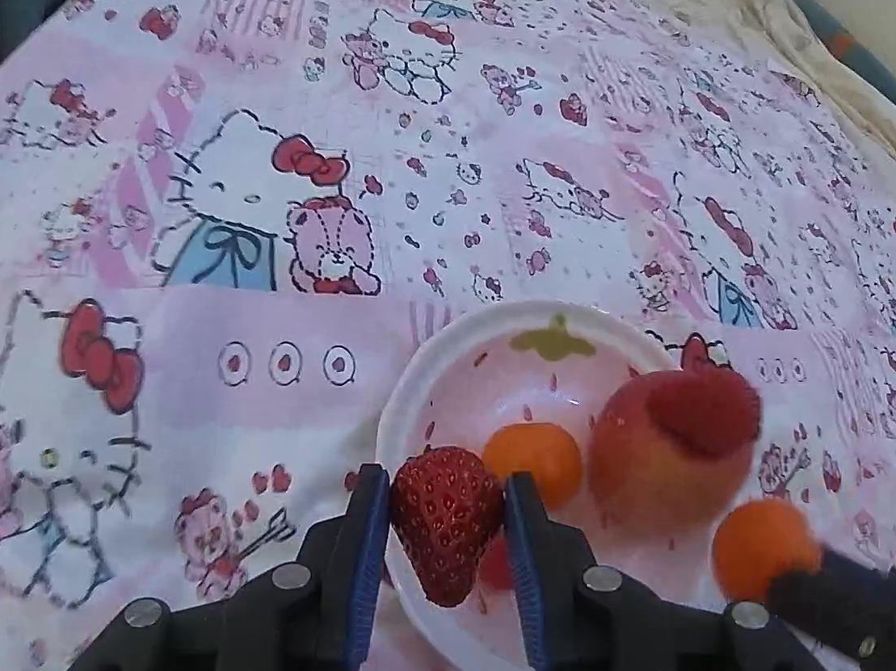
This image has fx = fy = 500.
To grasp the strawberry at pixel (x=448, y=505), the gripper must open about 26 mm.
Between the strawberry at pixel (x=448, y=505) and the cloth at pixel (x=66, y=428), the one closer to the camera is the strawberry.
